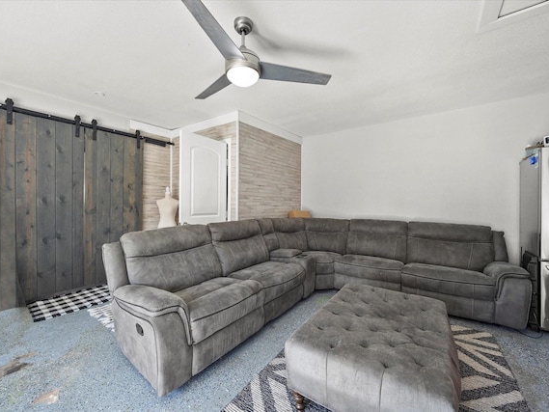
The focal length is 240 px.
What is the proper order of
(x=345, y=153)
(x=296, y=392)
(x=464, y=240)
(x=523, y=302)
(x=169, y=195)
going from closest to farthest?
(x=296, y=392) → (x=523, y=302) → (x=464, y=240) → (x=169, y=195) → (x=345, y=153)

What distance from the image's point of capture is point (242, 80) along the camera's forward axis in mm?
1663

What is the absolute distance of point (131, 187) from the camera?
3.62m

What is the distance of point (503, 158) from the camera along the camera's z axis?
3175 mm

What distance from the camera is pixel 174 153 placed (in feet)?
14.1

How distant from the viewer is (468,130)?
3.36m

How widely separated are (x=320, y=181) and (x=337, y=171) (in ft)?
1.19

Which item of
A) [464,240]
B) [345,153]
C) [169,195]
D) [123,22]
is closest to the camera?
[123,22]

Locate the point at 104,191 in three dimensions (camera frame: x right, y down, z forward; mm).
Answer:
(-2399, -202, 3316)

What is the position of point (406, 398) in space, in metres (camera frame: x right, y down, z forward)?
(0.56, 0.83, 1.06)

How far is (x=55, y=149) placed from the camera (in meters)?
2.87

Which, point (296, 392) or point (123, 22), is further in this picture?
point (123, 22)

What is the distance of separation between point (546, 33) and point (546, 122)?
5.16 feet

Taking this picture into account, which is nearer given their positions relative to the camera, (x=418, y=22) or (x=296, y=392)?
(x=296, y=392)

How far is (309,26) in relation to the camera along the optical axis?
1761mm

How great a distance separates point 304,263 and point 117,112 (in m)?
3.40

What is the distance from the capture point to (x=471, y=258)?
295 cm

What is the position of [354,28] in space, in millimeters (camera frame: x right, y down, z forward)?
(581, -1297, 1795)

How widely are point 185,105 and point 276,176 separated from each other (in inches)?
71.0

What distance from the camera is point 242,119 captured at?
3.55 metres

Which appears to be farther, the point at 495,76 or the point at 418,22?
the point at 495,76

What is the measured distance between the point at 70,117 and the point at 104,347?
2883mm

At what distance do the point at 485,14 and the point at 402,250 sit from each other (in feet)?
8.29
